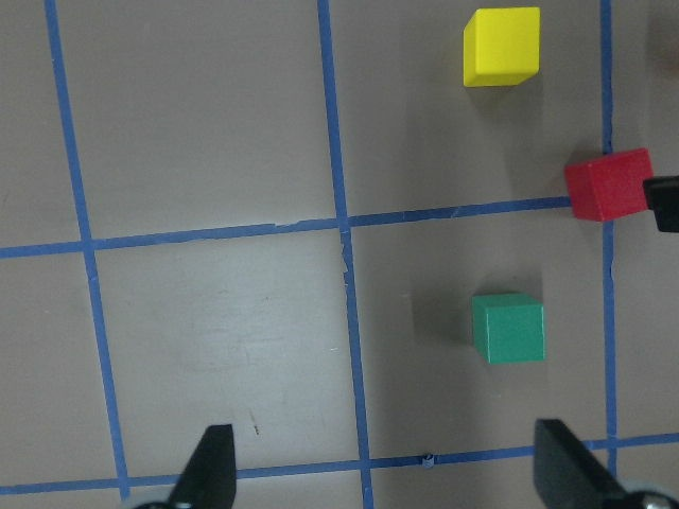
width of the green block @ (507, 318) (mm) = 60
